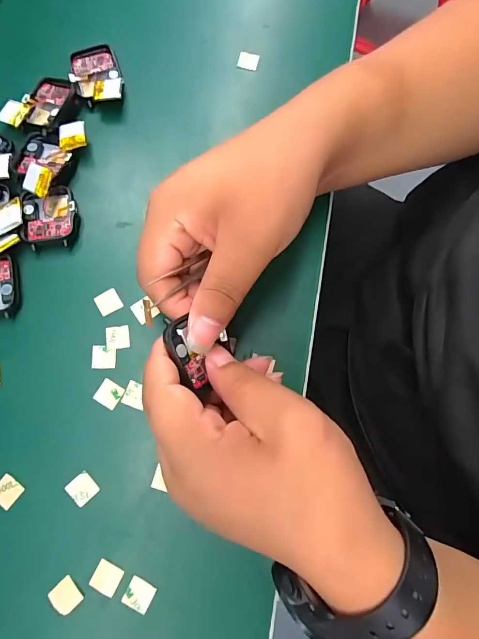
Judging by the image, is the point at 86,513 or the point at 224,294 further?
the point at 86,513

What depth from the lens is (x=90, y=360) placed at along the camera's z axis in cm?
24.2

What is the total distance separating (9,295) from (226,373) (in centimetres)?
15.7

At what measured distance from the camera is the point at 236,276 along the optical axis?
196 mm

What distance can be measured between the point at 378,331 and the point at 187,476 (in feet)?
0.80

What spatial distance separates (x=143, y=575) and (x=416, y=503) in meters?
0.22

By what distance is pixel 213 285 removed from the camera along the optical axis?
196 mm

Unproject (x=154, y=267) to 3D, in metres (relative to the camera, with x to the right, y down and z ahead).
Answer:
(-0.047, -0.028, 0.201)

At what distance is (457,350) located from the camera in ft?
0.87

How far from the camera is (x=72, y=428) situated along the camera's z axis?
0.23 meters

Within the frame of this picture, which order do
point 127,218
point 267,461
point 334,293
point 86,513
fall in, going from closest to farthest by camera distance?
point 267,461, point 86,513, point 127,218, point 334,293

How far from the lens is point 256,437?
0.577 ft

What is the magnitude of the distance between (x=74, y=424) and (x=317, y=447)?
0.498 ft

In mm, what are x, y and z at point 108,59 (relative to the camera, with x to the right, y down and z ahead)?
(-103, -201, 290)

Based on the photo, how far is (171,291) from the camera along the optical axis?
0.21 m

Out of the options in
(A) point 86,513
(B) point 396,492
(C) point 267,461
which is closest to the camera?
(C) point 267,461

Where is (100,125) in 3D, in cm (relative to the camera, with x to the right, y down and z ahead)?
(-11.0, -15.1, 29.0)

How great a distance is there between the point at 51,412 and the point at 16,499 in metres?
0.05

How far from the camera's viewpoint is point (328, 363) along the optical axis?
396 millimetres

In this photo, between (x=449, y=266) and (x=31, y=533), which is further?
(x=449, y=266)

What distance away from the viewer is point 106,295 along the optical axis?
0.25m

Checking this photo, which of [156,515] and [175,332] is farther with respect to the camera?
[156,515]

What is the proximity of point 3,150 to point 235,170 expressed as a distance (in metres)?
0.19
